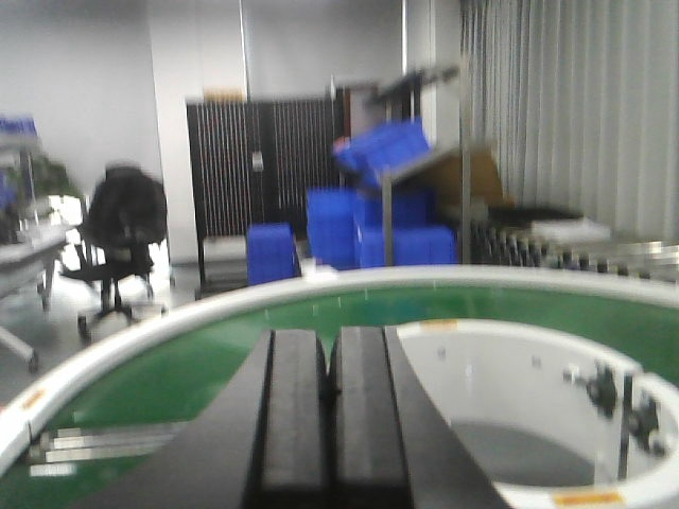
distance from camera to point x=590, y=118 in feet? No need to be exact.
10 feet
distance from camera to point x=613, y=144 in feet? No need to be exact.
9 feet
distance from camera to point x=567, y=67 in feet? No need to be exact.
11 feet
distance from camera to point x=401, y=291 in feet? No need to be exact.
6 feet
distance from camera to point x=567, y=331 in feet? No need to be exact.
4 feet
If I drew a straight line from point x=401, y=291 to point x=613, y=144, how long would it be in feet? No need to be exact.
6 feet
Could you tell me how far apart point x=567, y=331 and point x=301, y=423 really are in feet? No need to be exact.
4 feet
